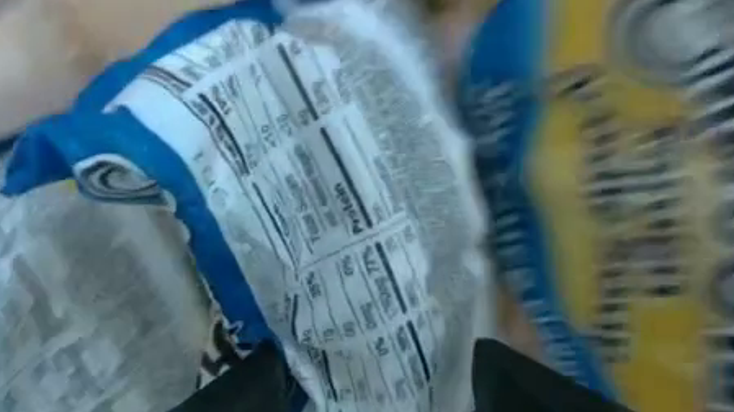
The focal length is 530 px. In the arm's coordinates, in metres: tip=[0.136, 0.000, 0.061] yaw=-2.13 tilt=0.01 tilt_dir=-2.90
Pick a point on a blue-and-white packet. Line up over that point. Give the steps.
Blue-and-white packet: pixel (340, 265)
Going straight down, the gripper lands at: (386, 358)
Error right in the picture ~ -0.010 m
Error up in the picture ~ 0.021 m
Picture right, in the arm's axes = (cos(yaw), sin(yaw)) = (cos(-2.13), sin(-2.13)) = (-0.531, -0.848)
Picture up, in the arm's axes = (-sin(yaw), cos(yaw)) = (0.848, -0.531)
Move = error right * picture right + error up * picture up = -0.010 * (-0.531, -0.848) + 0.021 * (0.848, -0.531) = (0.023, -0.003) m
Target = tip + move = (0.136, 0.000) + (0.023, -0.003) = (0.159, -0.003) m
Length of the move = sqrt(0.023**2 + (-0.003)**2) = 0.023 m
Lined up to begin with (within 0.02 m)? 0.023 >= 0.02, so no
